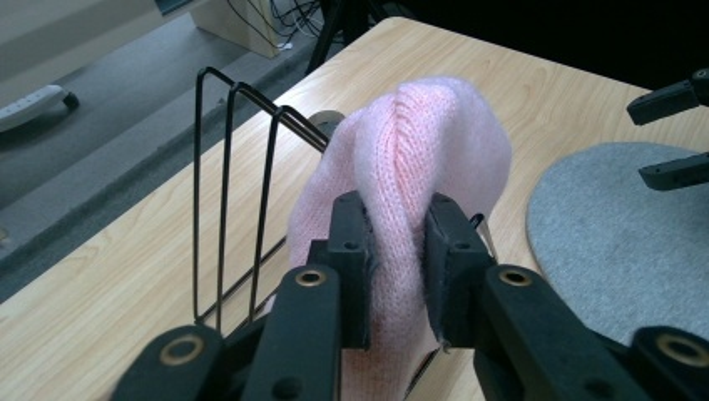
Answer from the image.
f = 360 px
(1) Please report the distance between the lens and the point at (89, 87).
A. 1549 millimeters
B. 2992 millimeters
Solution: A
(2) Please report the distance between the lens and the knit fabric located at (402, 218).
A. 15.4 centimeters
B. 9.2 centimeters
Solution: B
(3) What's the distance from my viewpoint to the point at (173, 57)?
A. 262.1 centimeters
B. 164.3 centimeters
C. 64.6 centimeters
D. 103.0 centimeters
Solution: B
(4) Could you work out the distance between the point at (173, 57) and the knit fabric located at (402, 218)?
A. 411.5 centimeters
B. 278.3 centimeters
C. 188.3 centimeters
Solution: C
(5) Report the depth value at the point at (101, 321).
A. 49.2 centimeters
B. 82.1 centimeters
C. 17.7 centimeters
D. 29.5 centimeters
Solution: D
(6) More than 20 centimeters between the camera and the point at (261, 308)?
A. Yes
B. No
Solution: A
